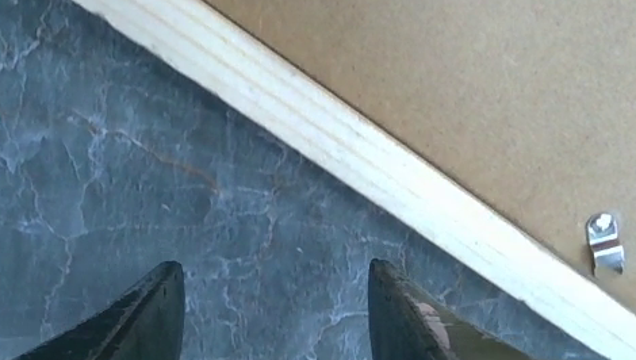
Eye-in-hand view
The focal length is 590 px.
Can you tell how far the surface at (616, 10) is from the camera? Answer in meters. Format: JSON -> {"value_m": 0.15}
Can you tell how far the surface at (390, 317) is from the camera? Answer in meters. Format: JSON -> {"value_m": 0.12}
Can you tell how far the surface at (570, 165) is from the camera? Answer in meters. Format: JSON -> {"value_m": 0.16}
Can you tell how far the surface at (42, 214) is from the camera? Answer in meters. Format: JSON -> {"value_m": 0.15}
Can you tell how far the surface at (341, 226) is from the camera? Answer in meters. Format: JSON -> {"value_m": 0.16}
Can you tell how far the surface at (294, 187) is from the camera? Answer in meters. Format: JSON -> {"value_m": 0.16}
